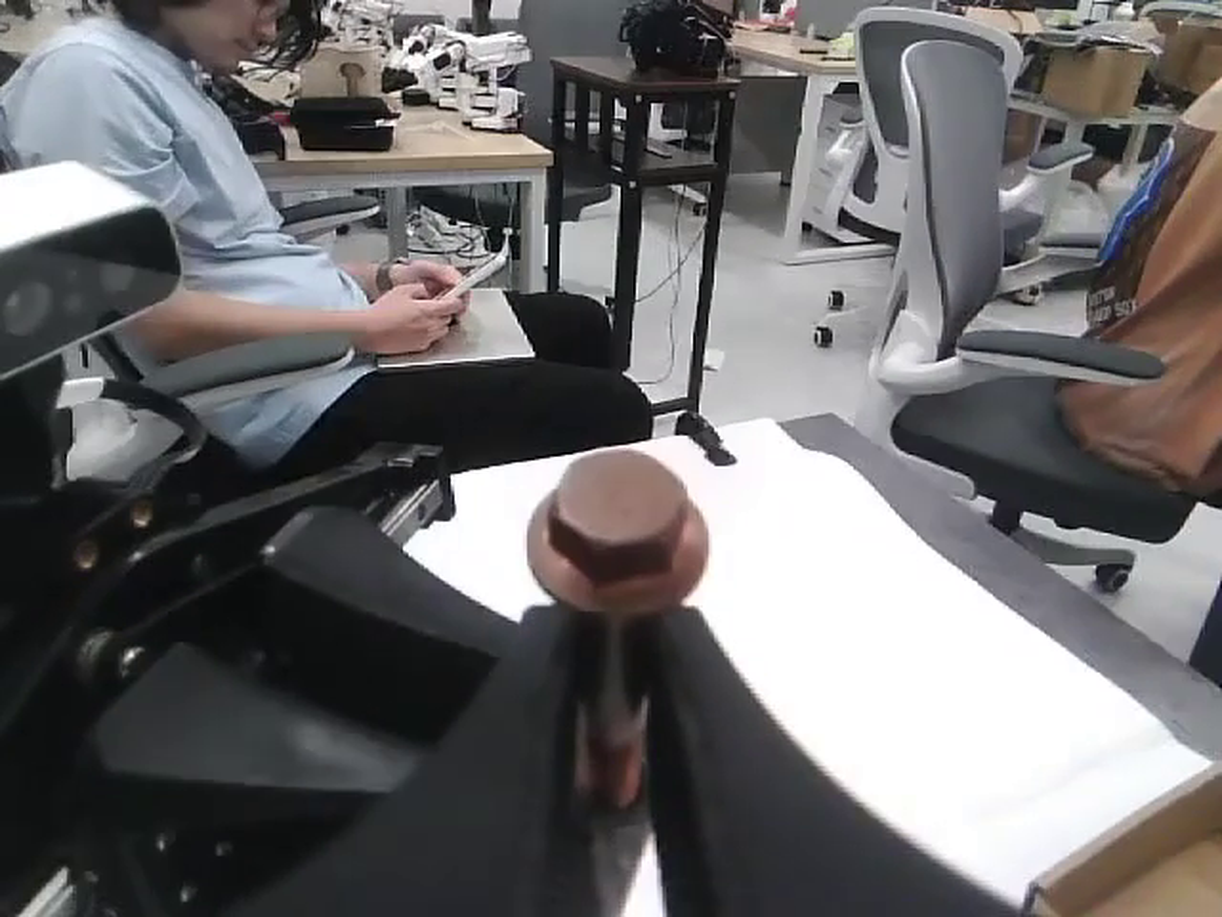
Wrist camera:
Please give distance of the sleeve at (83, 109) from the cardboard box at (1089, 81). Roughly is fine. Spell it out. two hundred eighty-nine centimetres
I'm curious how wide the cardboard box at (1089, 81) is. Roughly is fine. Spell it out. twenty centimetres
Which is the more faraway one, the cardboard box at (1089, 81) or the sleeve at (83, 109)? the cardboard box
